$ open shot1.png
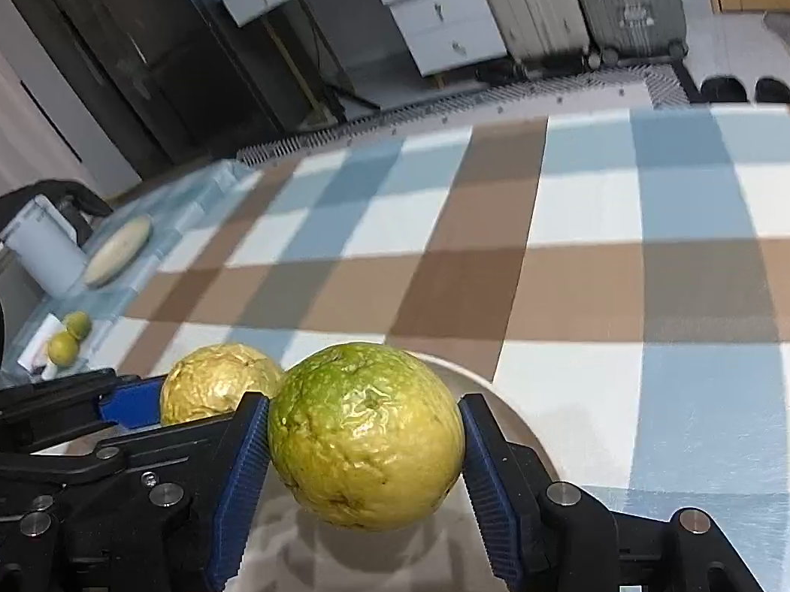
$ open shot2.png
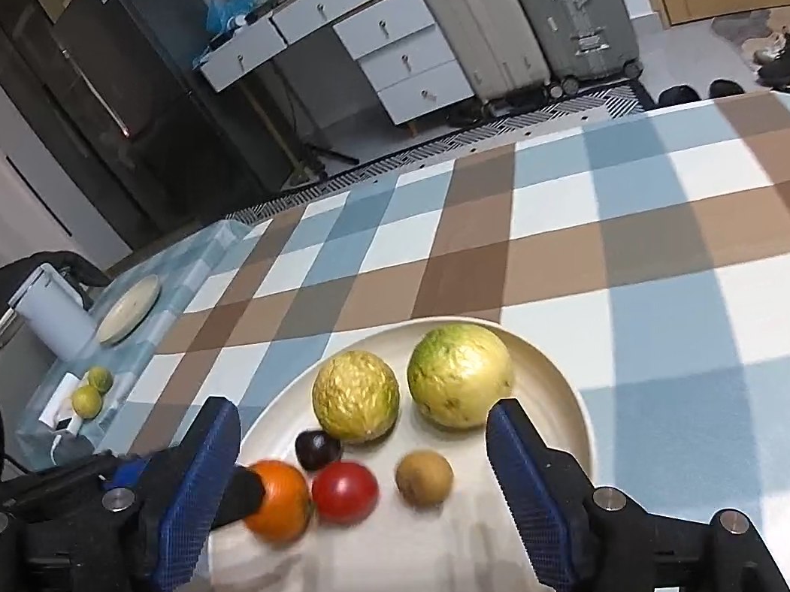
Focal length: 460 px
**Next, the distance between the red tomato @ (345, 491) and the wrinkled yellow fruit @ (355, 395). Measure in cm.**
4.7 cm

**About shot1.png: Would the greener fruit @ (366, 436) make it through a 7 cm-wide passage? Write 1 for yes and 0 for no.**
1

